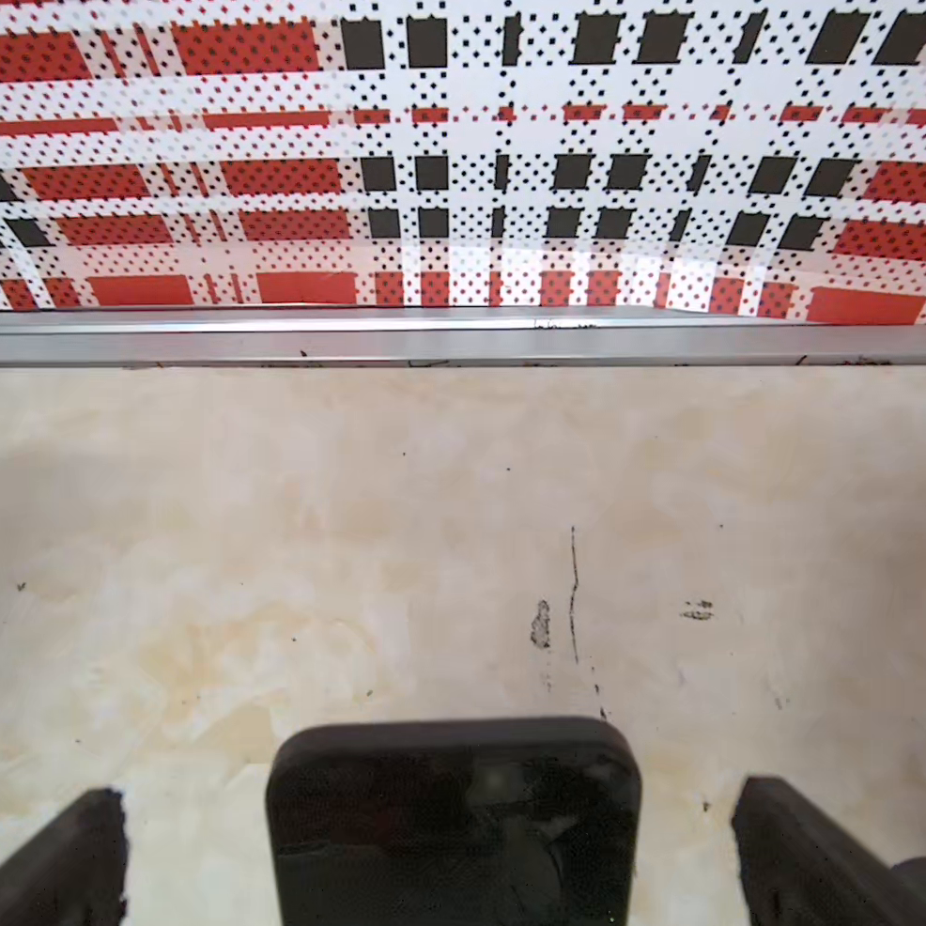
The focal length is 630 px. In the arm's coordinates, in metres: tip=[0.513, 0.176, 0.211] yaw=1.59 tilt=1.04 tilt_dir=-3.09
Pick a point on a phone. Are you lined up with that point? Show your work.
Phone: pixel (454, 836)
Where the gripper would land if lowered vertically: (432, 850)
Error right in the image ≈ 0.004 m
Error up in the image ≈ 0.002 m
Image right, in the arm's axes = (cos(yaw), sin(yaw)) = (cos(1.59), sin(1.59)) = (-0.019, 1.000)
Image up, in the arm's axes = (-sin(yaw), cos(yaw)) = (-1.000, -0.019)
Move = error right · image right + error up · image up = 0.004 · (-0.019, 1.000) + 0.002 · (-1.000, -0.019) = (-0.002, 0.004) m
Target = tip + move = (0.513, 0.176) + (-0.002, 0.004) = (0.511, 0.180) m
Distance to move = √((-0.002)² + 0.004²) = 0.004 m
Lined up (within 0.02 m)? 0.004 < 0.02, so yes
